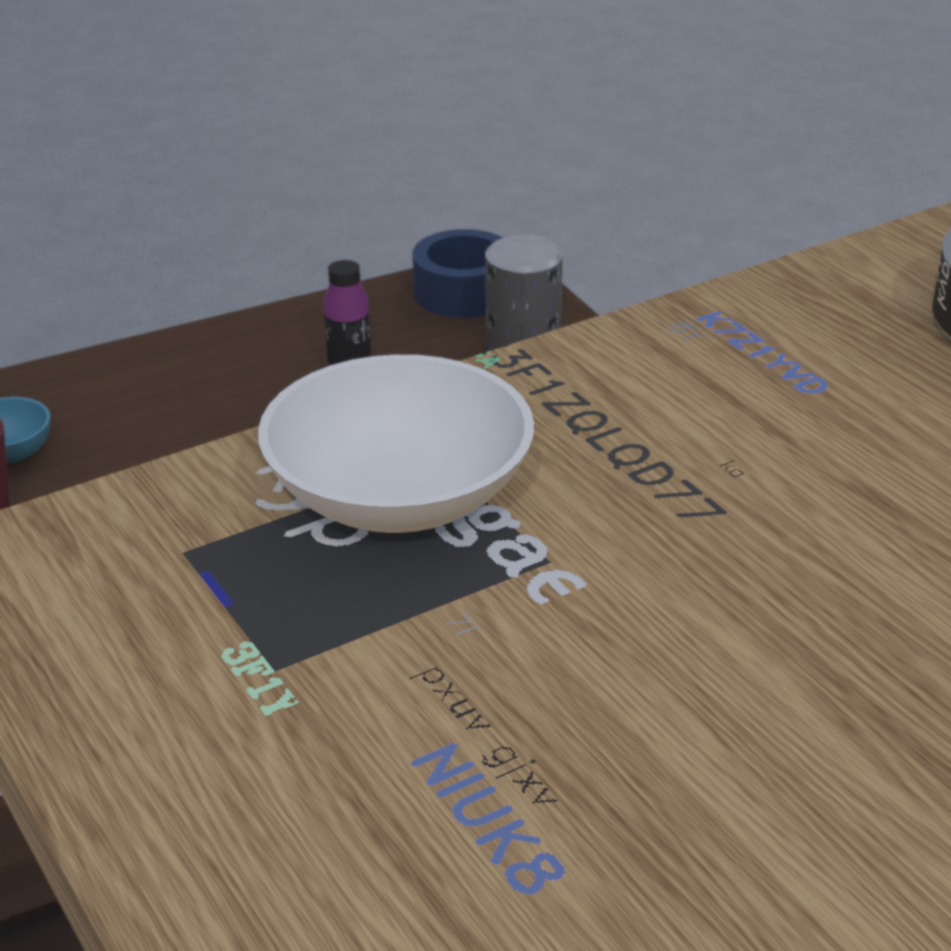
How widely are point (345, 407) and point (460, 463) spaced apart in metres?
0.05

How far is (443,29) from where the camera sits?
11.782ft

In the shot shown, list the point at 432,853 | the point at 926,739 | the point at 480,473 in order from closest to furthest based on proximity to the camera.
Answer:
1. the point at 432,853
2. the point at 926,739
3. the point at 480,473

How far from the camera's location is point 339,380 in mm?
585

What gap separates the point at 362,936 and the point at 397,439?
213 millimetres

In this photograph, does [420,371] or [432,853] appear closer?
[432,853]

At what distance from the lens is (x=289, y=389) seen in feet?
1.88

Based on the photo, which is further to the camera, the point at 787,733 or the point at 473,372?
the point at 473,372

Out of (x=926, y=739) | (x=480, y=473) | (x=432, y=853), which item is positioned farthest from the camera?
(x=480, y=473)

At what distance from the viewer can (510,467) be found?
1.752 feet

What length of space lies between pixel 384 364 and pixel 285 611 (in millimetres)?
110

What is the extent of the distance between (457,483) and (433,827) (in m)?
0.15

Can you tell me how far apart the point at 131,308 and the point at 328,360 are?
1064 millimetres

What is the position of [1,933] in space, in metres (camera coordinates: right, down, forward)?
(-0.453, 0.438, 1.614)

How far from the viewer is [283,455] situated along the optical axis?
55.9cm

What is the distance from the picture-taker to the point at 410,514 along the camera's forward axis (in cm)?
52.1

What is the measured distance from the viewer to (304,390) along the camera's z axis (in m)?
0.58

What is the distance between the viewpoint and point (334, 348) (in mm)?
1613

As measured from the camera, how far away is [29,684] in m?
0.49

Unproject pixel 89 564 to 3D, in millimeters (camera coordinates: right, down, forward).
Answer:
(-123, 28, 539)

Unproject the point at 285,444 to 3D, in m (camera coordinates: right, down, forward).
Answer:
(-0.063, -0.010, 0.563)

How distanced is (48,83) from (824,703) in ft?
10.33

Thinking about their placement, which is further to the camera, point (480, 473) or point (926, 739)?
point (480, 473)
